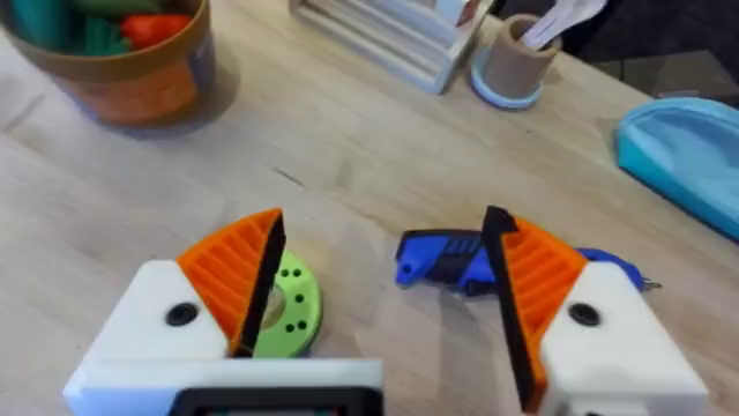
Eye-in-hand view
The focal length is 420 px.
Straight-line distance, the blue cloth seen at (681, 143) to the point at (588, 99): 107 mm.
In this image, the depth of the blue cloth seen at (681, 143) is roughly 399 mm.
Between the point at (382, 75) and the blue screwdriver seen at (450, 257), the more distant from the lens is the point at (382, 75).
